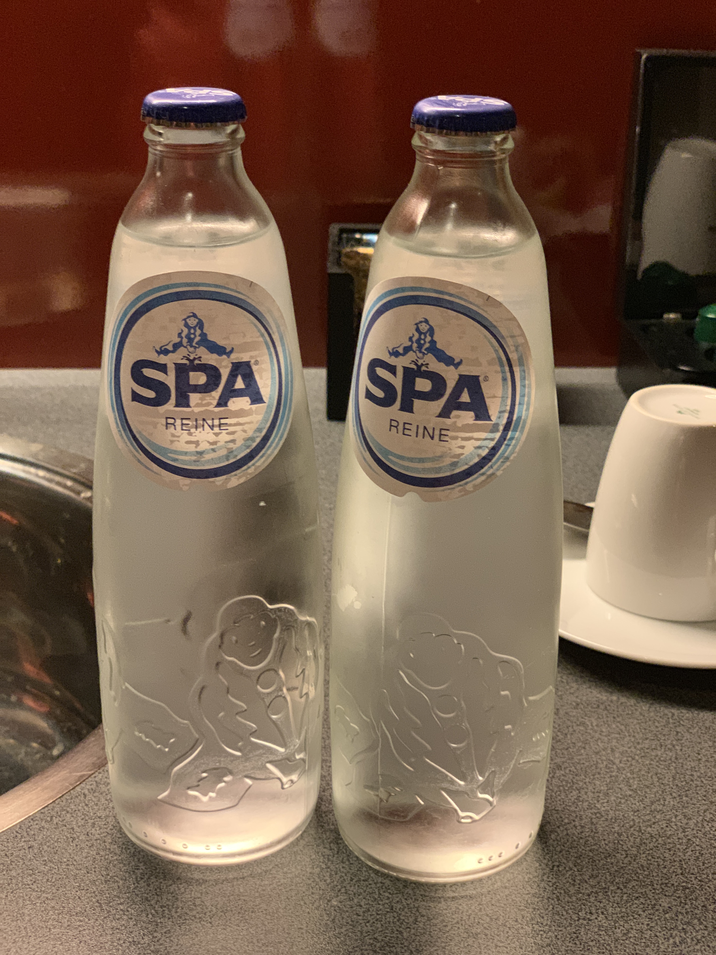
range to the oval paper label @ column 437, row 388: 44 cm.
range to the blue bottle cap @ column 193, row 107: 43 cm.
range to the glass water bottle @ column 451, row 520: 46 cm.
